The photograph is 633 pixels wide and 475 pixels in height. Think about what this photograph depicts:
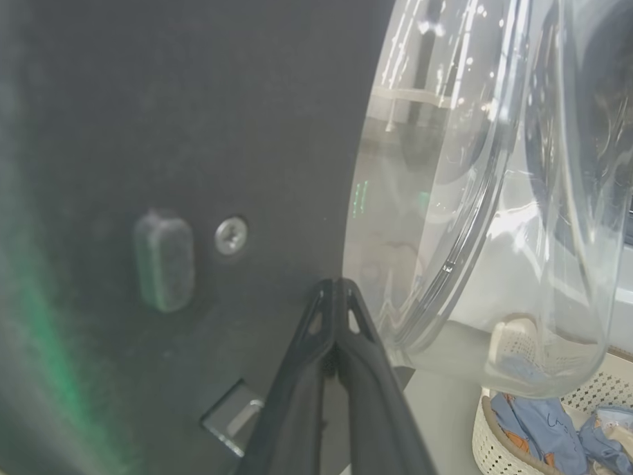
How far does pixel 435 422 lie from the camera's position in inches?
20.59

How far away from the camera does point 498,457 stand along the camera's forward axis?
0.391 m

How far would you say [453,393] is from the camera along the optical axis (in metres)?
0.558

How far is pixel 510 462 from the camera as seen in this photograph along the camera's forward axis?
0.375 meters

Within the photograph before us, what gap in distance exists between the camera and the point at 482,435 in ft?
1.361

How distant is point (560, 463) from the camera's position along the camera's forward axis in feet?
1.367

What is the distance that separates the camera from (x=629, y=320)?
430 millimetres

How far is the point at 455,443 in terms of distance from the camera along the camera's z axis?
495 millimetres

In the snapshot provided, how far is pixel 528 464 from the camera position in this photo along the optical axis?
35.1 cm
